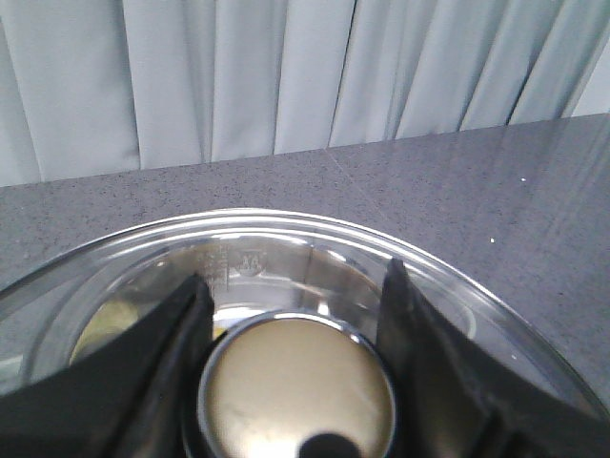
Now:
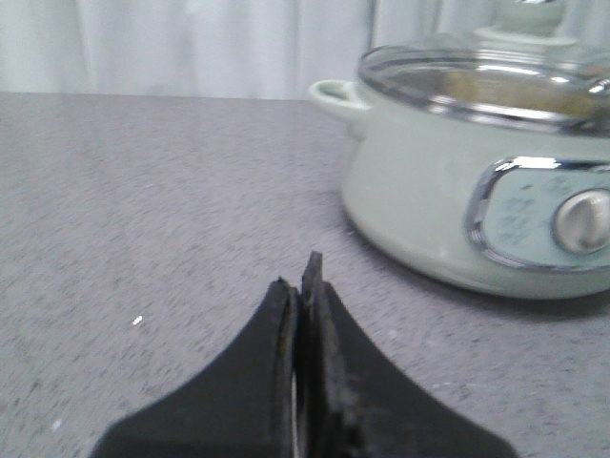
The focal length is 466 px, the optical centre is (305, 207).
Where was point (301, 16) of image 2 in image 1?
[15, 86]
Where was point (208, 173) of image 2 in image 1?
out of view
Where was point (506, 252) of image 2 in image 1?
out of view
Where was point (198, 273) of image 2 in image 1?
out of view
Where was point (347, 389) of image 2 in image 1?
on the gripper
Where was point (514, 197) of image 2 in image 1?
out of view
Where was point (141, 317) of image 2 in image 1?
out of view
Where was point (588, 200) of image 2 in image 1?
out of view
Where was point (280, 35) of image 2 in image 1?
out of view
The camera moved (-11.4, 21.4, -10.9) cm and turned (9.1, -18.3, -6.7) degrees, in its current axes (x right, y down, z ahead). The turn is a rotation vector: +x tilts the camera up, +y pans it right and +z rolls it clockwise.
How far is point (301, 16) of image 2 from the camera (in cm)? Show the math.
In image 1: (15, 86)
Lens distortion: small
Without the rotation = (15, 86) rotated by (-9.1, 18.3, 6.7) degrees = (207, 153)
Disparity in y = 153 - 16 = 137 px
Pixels from centre = 153 - 207 = -54 px
Depth = (focal length · move down - pixels from centre · move ahead) / disparity = (466 · 21.4 - (-54) · (-10.9)) / 137 = (9972.4 - 588.6) / 137 = 9383.8 / 137 = 68.5 cm
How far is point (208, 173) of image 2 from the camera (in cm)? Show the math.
In image 1: out of view, so can't triangulate
Depth ≈ 50.2 cm
